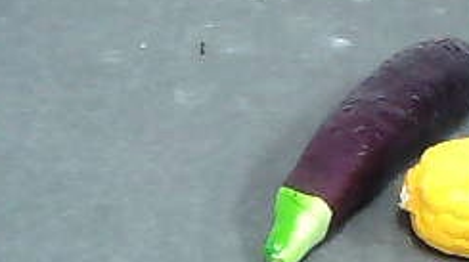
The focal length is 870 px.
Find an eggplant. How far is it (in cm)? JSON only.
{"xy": [424, 88], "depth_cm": 36.8}
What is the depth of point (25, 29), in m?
0.487
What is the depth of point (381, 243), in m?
0.334
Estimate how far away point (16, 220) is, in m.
0.341
